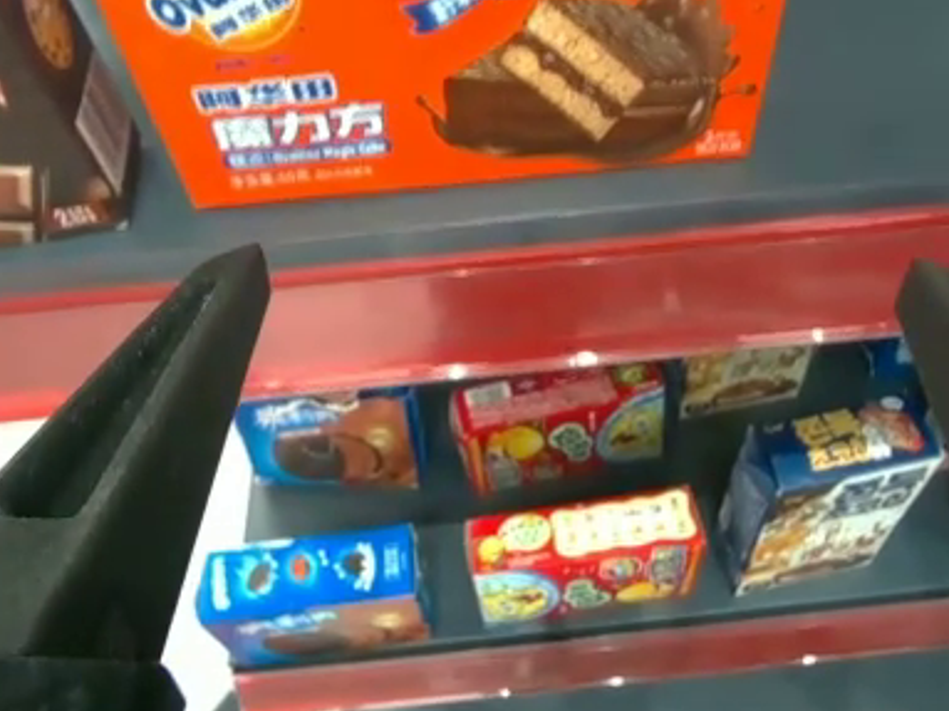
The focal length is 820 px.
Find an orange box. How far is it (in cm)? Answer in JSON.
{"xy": [444, 28], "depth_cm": 14.8}
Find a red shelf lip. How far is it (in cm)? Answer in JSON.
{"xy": [791, 640], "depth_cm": 46.5}
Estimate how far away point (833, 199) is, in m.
0.184
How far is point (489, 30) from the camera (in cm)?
14.9
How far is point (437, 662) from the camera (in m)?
0.469
